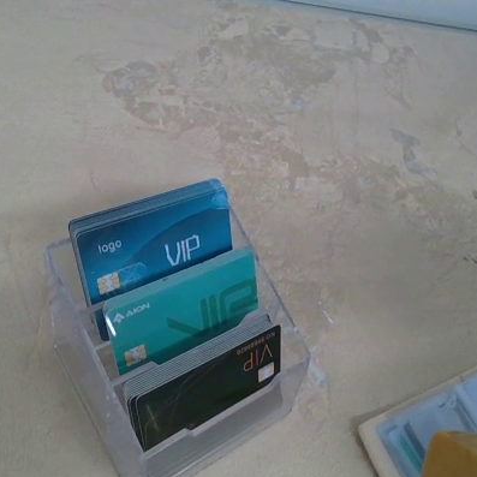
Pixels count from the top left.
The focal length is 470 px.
Would you be wrong to say the box at [151, 473] is in neither the centre nor the left of the picture? Yes
For a person standing where the camera is and facing the same way, which hand, right or left, is nearer to the box at [151, 473]? Left
